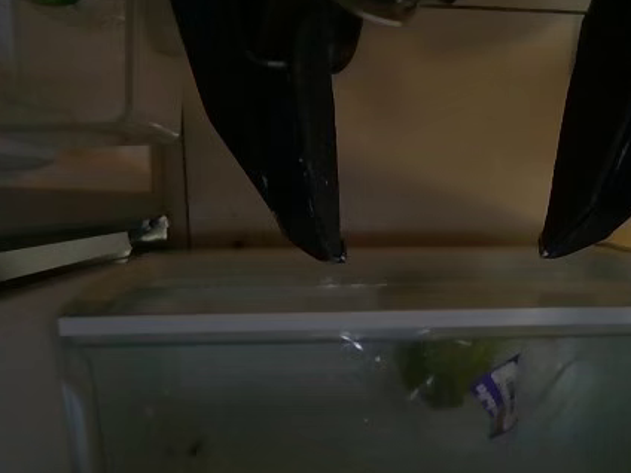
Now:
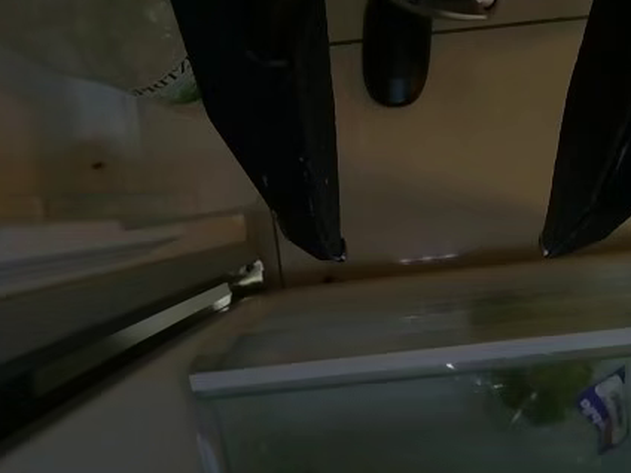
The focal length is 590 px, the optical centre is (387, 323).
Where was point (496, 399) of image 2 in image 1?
[396, 378]
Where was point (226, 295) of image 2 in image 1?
[126, 249]
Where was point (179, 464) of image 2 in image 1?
[36, 413]
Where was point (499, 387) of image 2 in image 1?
[400, 364]
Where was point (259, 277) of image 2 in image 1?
[164, 234]
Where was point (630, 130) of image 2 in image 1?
on the gripper
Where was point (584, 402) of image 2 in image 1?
[480, 387]
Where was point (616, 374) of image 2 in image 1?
[513, 360]
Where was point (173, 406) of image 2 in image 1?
[35, 350]
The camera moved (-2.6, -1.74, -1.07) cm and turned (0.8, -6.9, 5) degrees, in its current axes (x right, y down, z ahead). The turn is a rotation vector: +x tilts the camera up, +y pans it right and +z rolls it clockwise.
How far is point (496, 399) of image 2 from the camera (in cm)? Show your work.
Same point in image 1: (396, 378)
Lens distortion: small
With the camera's turn undone = (396, 378) rotated by (-0.8, 6.9, -5) degrees = (473, 383)
Disparity in x = 473 - 496 = -23 px
Pixels from centre = 473 - 387 = 86 px
Depth = (focal length * move right - pixels from centre * move ahead) / disparity = (590 * (-2.6) - 86 * (-1.07)) / (-23) = (-1534 - (-92.02)) / (-23) = -1441.98 / (-23) = 62.7 cm
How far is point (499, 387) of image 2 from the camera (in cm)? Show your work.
Same point in image 1: (400, 364)
Lens distortion: small
With the camera's turn undone = (400, 364) rotated by (-0.8, 6.9, -5) degrees = (476, 368)
Disparity in x = 476 - 499 = -23 px
Pixels from centre = 476 - 387 = 89 px
Depth = (focal length * move right - pixels from centre * move ahead) / disparity = (590 * (-2.6) - 89 * (-1.07)) / (-23) = (-1534 - (-95.23)) / (-23) = -1438.77 / (-23) = 62.6 cm
